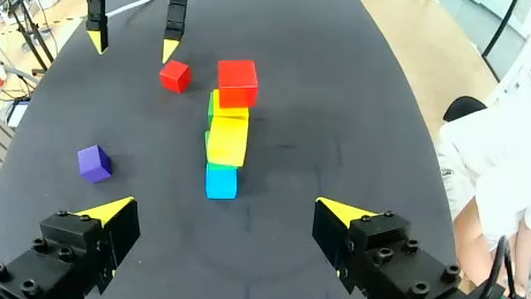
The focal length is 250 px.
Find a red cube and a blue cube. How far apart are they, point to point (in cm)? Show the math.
Red cube: at (239, 81), depth ≈ 19.1 cm
Blue cube: at (221, 182), depth ≈ 23.4 cm
Gap across the image ≈ 9.4 cm
Depth gap = 23.4 - 19.1 = 4.3 cm
Total distance = sqrt(gap across the image^2 + depth gap^2) = sqrt(9.4^2 + 4.3^2) = 10.3 cm
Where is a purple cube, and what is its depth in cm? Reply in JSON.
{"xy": [95, 167], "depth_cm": 23.2}
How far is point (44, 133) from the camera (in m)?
0.286
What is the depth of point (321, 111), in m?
0.323
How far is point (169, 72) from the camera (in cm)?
31.8
